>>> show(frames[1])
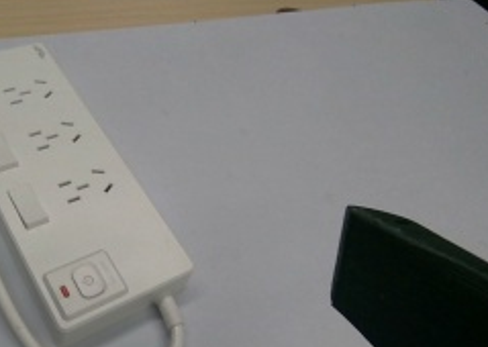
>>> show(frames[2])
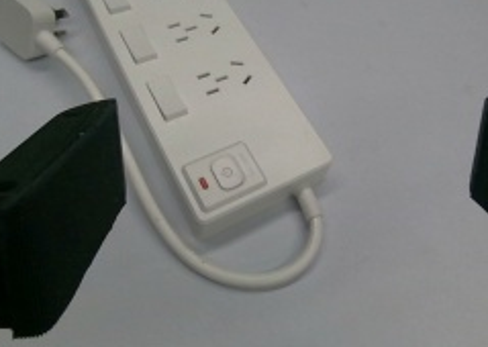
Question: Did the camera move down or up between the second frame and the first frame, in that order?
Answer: up

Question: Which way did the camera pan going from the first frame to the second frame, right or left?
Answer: left

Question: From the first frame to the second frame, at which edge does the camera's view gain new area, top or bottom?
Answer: bottom

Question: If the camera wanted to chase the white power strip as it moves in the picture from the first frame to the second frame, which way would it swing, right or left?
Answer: right

